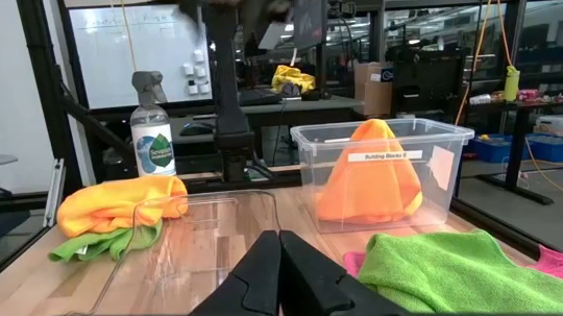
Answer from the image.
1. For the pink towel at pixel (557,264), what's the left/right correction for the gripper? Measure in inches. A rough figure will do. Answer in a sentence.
With respect to the gripper tips, the lateral displacement of the pink towel at pixel (557,264) is 13 in right.
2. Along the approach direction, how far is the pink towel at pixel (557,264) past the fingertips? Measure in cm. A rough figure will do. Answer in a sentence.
Looking down the gripper's axis, the fingertips are behind the pink towel at pixel (557,264) by 23 cm.
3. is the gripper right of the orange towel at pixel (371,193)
no
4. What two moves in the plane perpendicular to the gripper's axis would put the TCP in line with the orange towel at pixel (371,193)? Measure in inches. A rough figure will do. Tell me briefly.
Go 7 in right and 5 in down.
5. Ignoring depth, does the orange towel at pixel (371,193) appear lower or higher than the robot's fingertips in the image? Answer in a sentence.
In the image, the orange towel at pixel (371,193) appears higher than the robot's fingertips.
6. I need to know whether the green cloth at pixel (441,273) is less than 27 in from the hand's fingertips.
yes
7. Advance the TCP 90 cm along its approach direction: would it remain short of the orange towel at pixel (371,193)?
no
